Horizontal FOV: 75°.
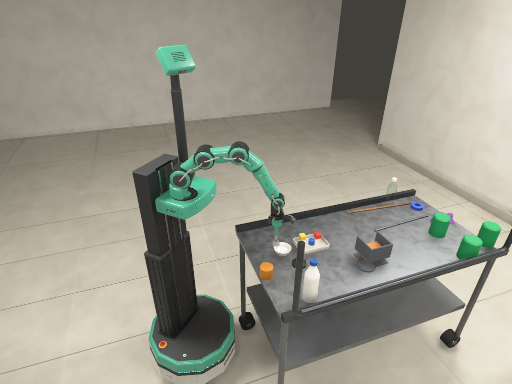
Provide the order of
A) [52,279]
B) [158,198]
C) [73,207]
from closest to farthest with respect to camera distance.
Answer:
1. [158,198]
2. [52,279]
3. [73,207]

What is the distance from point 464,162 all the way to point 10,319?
490.8cm

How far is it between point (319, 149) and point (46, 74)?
4.743 metres

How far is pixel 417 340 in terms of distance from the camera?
2384 mm

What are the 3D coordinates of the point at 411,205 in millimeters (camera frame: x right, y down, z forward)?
(1092, 95, 2330)

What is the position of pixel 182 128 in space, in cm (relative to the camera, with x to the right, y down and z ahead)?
(-37.6, -32.4, 169.6)

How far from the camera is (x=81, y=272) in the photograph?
9.730ft

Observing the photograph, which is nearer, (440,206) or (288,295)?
(288,295)

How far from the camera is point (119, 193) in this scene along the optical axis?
4191mm

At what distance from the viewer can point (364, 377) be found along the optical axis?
2.146 meters

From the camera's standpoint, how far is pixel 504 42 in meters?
3.449

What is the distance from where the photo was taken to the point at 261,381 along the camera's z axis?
83.48 inches

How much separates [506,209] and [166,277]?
3799mm

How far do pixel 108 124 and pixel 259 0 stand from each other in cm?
365.6

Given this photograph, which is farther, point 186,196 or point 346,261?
point 346,261

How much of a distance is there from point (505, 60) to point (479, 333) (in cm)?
279.7

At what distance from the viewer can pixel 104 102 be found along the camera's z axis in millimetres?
6078

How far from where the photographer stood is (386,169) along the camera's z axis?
4.833 m

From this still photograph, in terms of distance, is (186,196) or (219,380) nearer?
(186,196)

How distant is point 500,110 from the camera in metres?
3.600

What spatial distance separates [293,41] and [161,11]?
8.534 feet

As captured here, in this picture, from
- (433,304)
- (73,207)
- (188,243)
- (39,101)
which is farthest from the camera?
(39,101)

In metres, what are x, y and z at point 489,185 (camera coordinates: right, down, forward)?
(2.713, -0.076, 3.856)
